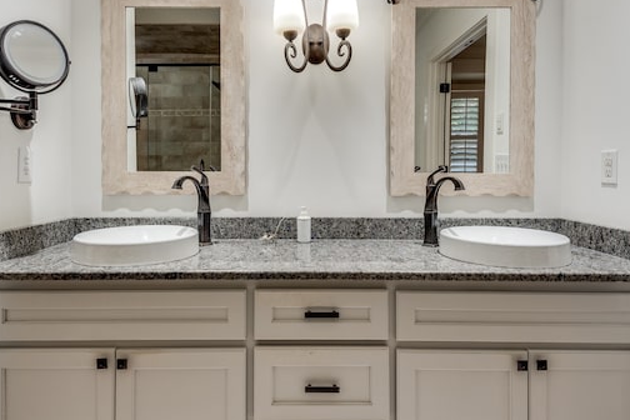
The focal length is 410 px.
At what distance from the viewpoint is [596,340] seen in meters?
1.14

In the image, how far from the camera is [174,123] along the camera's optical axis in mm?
1638

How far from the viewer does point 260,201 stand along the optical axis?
5.50 feet

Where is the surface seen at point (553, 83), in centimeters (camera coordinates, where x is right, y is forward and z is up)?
(97, 160, 52)

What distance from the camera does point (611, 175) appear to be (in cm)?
133

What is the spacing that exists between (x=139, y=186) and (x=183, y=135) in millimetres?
272

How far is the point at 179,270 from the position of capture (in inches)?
45.8

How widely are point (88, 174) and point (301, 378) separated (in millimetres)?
1194

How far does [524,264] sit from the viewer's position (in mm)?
1165

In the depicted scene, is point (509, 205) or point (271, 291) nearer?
point (271, 291)

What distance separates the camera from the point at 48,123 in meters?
1.53

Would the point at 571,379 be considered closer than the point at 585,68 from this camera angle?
Yes

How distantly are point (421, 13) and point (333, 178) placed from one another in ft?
2.47

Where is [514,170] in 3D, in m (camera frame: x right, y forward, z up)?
(0.81, 1.61, 0.16)

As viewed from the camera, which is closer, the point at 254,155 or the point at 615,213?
the point at 615,213

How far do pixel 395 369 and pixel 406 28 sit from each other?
49.6 inches

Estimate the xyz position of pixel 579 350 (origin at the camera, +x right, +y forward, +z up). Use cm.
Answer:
(75, 114, -40)

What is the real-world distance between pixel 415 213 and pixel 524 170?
0.47m

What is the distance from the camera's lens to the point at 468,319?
1.16 metres

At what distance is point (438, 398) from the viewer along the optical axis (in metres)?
1.16

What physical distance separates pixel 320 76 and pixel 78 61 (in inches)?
38.5
